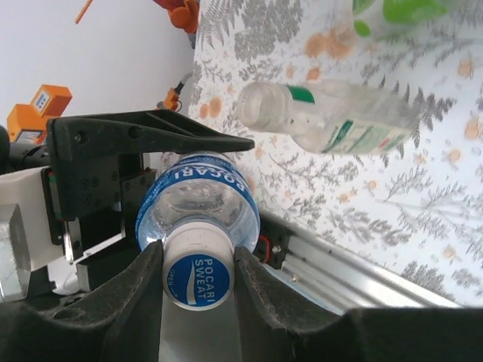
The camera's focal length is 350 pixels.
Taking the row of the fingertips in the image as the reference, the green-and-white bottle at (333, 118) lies above it.
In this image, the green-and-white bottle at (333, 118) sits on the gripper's right.
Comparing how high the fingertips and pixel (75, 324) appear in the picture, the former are higher.
